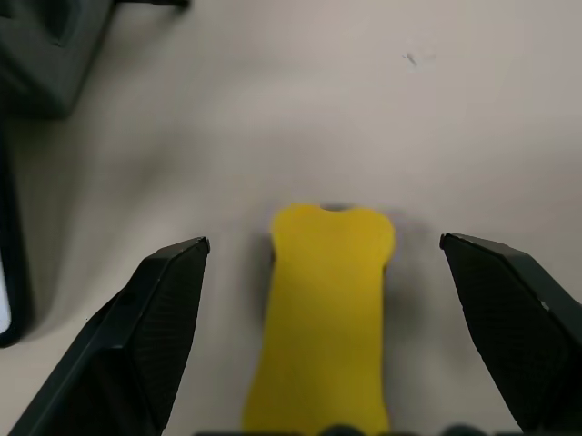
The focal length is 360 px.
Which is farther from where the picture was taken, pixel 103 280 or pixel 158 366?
pixel 103 280

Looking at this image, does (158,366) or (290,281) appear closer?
(158,366)

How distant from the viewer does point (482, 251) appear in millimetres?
81

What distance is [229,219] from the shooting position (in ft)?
0.388

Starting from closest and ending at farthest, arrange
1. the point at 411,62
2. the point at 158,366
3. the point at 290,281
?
the point at 158,366 → the point at 290,281 → the point at 411,62

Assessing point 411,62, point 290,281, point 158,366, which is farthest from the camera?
point 411,62

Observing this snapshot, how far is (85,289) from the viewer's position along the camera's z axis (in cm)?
10.9

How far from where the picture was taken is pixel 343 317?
0.092 meters

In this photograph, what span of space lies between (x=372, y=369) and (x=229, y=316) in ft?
0.139

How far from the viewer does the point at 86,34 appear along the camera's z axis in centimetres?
13.0

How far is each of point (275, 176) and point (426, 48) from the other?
0.089m

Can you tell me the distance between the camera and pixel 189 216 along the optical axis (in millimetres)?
118

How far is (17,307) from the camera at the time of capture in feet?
0.325

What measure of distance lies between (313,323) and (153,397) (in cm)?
4.1

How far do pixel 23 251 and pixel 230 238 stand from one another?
5.9 cm

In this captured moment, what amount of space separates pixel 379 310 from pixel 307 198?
0.045 metres

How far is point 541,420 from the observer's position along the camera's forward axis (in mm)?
65

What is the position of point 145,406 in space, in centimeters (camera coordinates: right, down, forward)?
(-2.6, 3.5, 6.5)

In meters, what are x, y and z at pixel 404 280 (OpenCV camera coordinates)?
(0.036, 0.019, 0.109)

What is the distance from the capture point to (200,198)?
121 millimetres

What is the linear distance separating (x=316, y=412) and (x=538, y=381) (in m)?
0.045

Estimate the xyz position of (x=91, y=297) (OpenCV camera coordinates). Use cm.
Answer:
(-5.9, 2.4, 10.8)

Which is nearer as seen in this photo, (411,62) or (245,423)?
(245,423)
